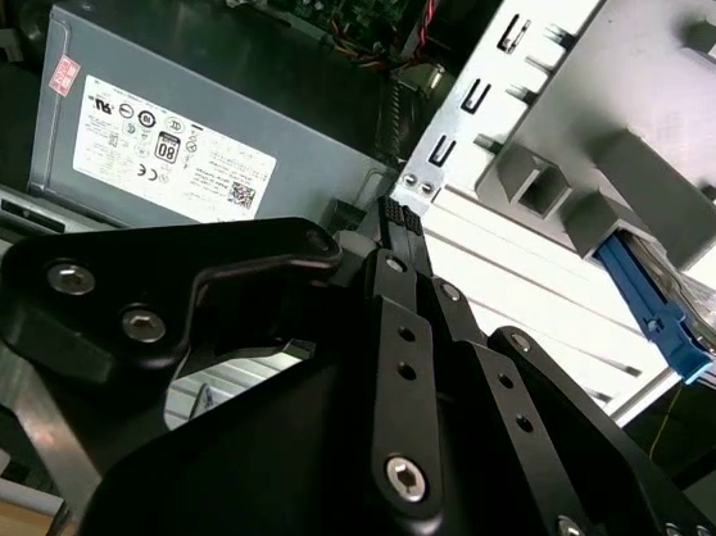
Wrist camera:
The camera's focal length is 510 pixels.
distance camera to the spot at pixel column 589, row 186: 14.3 in.
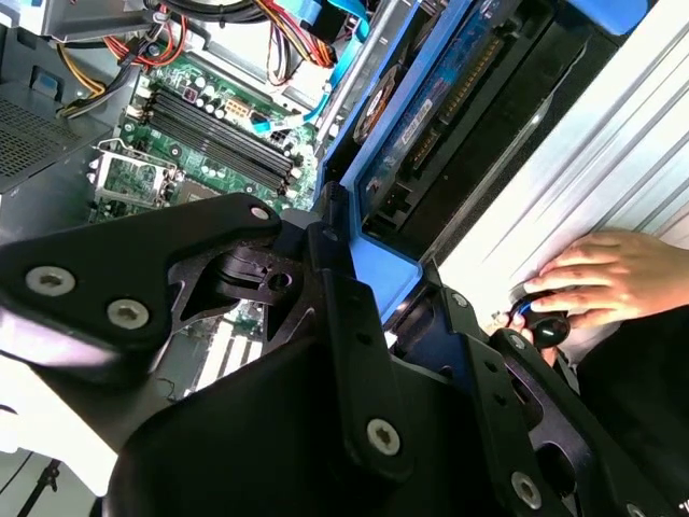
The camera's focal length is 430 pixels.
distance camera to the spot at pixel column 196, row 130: 14.8 in.
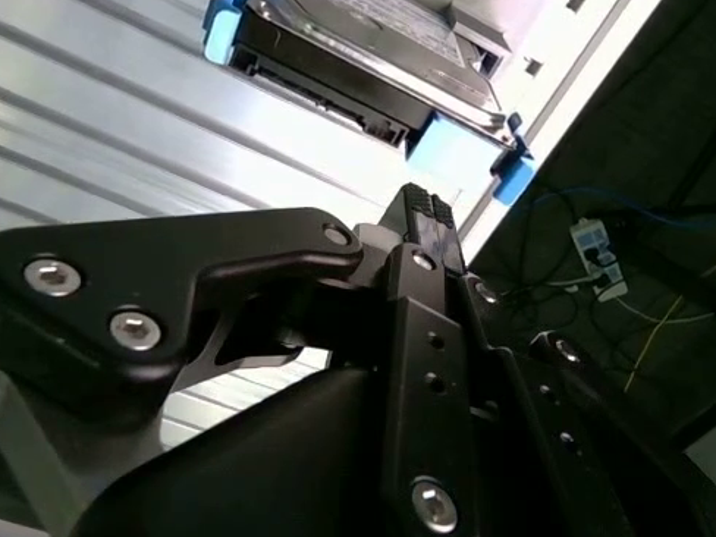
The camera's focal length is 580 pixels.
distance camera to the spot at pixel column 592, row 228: 51.9 in.
